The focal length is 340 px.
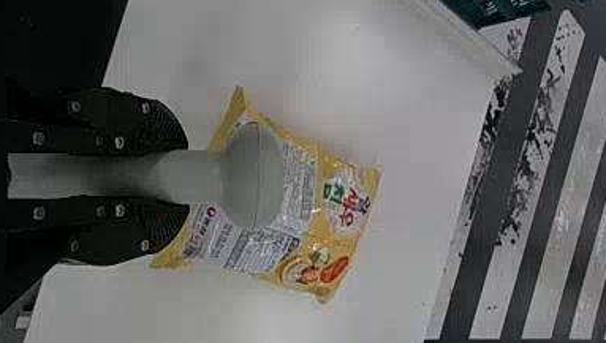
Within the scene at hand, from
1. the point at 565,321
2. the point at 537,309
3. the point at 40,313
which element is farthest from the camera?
the point at 565,321

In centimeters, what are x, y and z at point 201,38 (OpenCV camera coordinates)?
(-10.4, -13.6, 35.0)

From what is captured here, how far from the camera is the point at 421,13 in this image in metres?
0.509

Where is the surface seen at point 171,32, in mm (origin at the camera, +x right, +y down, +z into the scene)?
(-129, -137, 333)

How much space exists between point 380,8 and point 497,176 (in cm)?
196.6

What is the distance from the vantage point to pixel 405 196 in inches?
21.58

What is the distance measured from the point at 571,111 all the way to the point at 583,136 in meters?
0.310

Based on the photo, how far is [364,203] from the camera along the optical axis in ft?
1.371

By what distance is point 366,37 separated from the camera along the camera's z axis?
0.466 meters

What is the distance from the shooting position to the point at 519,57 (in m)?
2.071

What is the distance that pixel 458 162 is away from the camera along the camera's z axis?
2.007 feet

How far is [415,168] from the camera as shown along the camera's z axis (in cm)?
55.2

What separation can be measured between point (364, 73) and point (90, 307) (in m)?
0.418

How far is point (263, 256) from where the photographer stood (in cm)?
33.9

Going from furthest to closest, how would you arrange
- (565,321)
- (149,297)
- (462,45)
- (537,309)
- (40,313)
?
(565,321) → (537,309) → (462,45) → (149,297) → (40,313)

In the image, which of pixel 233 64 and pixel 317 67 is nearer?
pixel 233 64

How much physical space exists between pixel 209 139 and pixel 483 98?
1.683 feet

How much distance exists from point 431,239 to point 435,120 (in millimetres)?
203

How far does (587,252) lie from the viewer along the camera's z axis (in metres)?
3.051

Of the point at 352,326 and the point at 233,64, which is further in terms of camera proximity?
the point at 352,326

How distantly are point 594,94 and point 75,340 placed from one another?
3.505 m

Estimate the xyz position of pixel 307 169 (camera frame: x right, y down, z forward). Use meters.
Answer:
(0.005, -0.002, 0.367)

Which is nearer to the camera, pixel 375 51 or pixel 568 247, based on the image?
pixel 375 51
